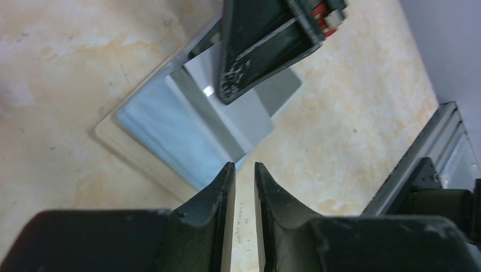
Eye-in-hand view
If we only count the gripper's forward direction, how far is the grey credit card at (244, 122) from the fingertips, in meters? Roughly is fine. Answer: about 0.06 m
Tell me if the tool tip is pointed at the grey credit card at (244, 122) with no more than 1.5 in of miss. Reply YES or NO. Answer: YES
